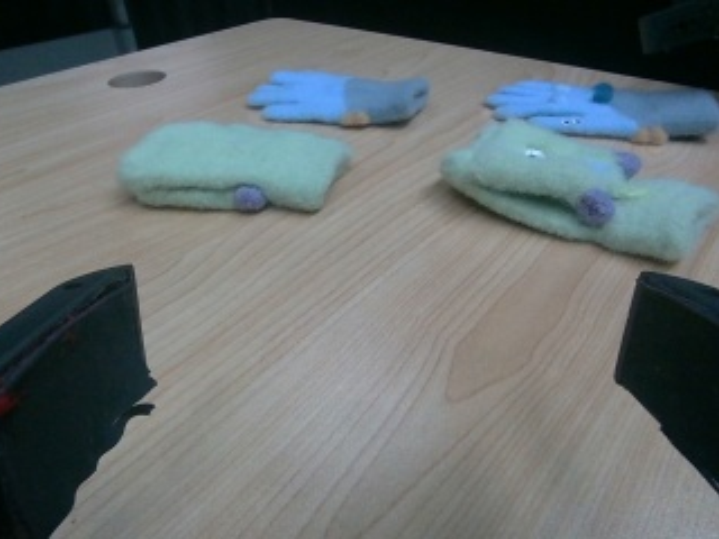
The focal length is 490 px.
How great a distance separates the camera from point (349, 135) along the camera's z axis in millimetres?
316

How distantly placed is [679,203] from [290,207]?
0.570 ft

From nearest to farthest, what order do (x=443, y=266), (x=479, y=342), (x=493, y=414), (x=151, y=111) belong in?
(x=493, y=414), (x=479, y=342), (x=443, y=266), (x=151, y=111)

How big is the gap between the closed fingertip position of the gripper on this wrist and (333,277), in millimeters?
91

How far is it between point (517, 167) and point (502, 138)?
2.6 centimetres

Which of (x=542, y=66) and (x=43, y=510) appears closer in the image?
(x=43, y=510)

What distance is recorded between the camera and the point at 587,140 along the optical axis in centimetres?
30.9

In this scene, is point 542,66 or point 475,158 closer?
point 475,158

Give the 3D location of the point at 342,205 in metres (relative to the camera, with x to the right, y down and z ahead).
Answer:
(-0.009, -0.033, 0.249)

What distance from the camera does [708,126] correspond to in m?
0.30

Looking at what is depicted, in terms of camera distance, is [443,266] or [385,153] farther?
[385,153]

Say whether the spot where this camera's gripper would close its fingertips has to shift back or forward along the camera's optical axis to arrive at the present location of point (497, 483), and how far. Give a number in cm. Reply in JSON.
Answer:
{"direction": "forward", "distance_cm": 2.1}

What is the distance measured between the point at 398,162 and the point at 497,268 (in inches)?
4.10

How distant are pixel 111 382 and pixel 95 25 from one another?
182.2 centimetres

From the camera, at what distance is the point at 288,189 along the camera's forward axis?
0.24 m

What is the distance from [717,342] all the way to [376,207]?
184 mm

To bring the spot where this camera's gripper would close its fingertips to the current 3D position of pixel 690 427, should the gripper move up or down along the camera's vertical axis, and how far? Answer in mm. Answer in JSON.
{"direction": "down", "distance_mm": 17}

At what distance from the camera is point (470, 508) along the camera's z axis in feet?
0.42

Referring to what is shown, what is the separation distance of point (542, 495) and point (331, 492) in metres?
0.06

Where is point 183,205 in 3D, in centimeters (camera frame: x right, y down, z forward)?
(-9.0, -3.3, 24.4)

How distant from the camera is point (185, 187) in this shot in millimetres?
240

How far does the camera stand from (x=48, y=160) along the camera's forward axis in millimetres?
294

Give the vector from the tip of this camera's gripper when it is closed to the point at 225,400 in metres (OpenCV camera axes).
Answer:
(-0.047, 0.035, 0.041)

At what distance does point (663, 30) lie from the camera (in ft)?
1.04

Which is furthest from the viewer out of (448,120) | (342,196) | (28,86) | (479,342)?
(28,86)

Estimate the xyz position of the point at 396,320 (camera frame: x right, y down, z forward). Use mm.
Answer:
(14, 19, 184)

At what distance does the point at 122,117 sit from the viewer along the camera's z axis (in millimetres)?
350
